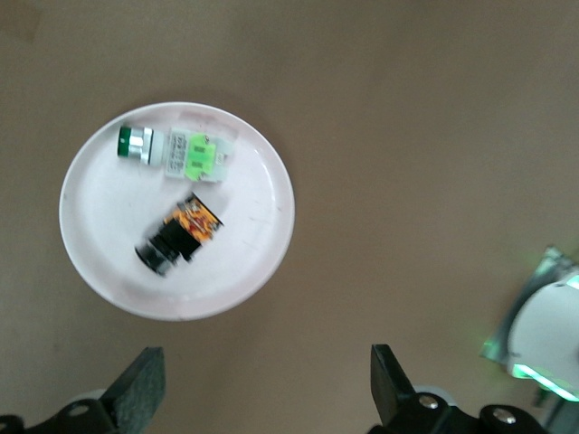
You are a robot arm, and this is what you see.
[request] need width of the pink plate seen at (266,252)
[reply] Approximately 187 mm
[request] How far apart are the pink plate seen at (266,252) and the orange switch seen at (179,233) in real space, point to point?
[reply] Approximately 88 mm
